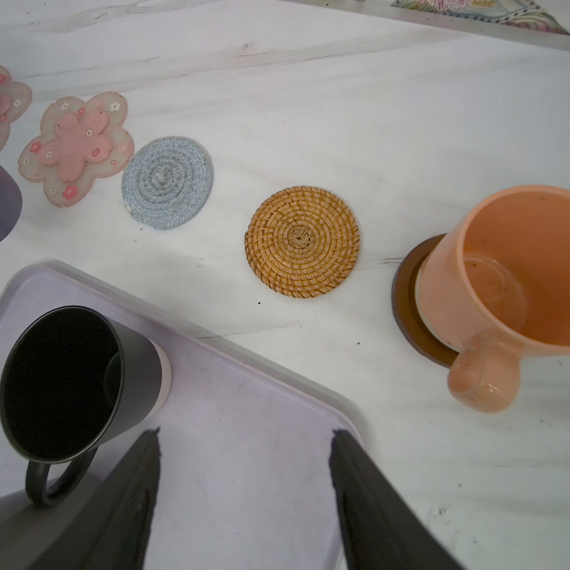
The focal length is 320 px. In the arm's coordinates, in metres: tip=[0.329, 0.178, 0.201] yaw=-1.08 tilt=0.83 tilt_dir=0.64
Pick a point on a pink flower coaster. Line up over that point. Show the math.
Pink flower coaster: pixel (81, 149)
Going straight down, the gripper lands at: (281, 420)
Gap right in the image ≈ -0.233 m
Gap up in the image ≈ 0.282 m
Image right, in the arm's axes = (cos(yaw), sin(yaw)) = (cos(-1.08), sin(-1.08)) = (0.471, -0.882)
Image up, in the arm's axes = (-sin(yaw), cos(yaw)) = (0.882, 0.471)
Move = gap right × image right + gap up × image up = -0.233 × (0.471, -0.882) + 0.282 × (0.882, 0.471) = (0.139, 0.338) m
Target = tip + move = (0.329, 0.178) + (0.139, 0.338) = (0.468, 0.516) m
Distance to move = √(0.139² + 0.338²) = 0.365 m
Lined up before the move (within 0.02 m)? 0.365 ≥ 0.02, so no
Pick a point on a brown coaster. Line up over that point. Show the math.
Brown coaster: pixel (303, 230)
Going straight down, the gripper lands at: (281, 420)
Gap right in the image ≈ 0.028 m
Gap up in the image ≈ 0.159 m
Image right, in the arm's axes = (cos(yaw), sin(yaw)) = (cos(-1.08), sin(-1.08)) = (0.471, -0.882)
Image up, in the arm's axes = (-sin(yaw), cos(yaw)) = (0.882, 0.471)
Move = gap right × image right + gap up × image up = 0.028 × (0.471, -0.882) + 0.159 × (0.882, 0.471) = (0.153, 0.050) m
Target = tip + move = (0.329, 0.178) + (0.153, 0.050) = (0.482, 0.228) m
Distance to move = √(0.153² + 0.050²) = 0.161 m
Lined up before the move (within 0.02 m)? 0.161 ≥ 0.02, so no
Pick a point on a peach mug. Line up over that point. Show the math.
Peach mug: pixel (531, 281)
Going straight down, the gripper lands at: (281, 420)
Gap right in the image ≈ 0.191 m
Gap up in the image ≈ 0.093 m
Image right, in the arm's axes = (cos(yaw), sin(yaw)) = (cos(-1.08), sin(-1.08)) = (0.471, -0.882)
Image up, in the arm's axes = (-sin(yaw), cos(yaw)) = (0.882, 0.471)
Move = gap right × image right + gap up × image up = 0.191 × (0.471, -0.882) + 0.093 × (0.882, 0.471) = (0.172, -0.125) m
Target = tip + move = (0.329, 0.178) + (0.172, -0.125) = (0.501, 0.053) m
Distance to move = √(0.172² + (-0.125)²) = 0.213 m
Lined up before the move (within 0.02 m)? 0.213 ≥ 0.02, so no
